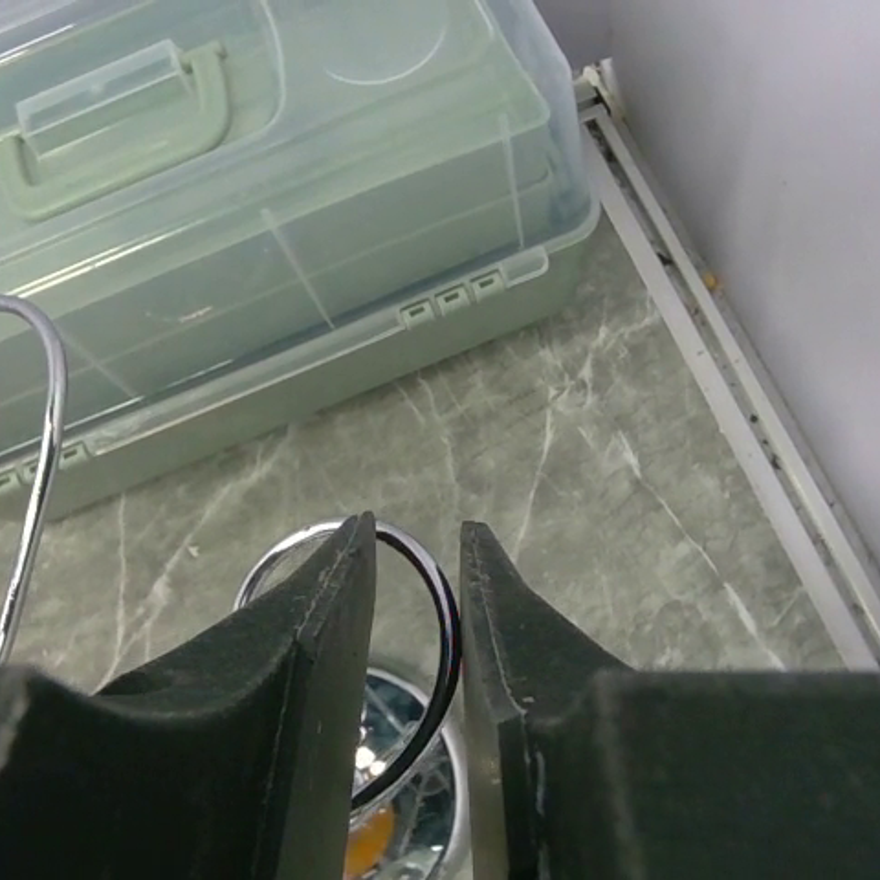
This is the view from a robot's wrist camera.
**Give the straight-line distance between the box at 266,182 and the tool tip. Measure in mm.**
Looks like 249 mm.

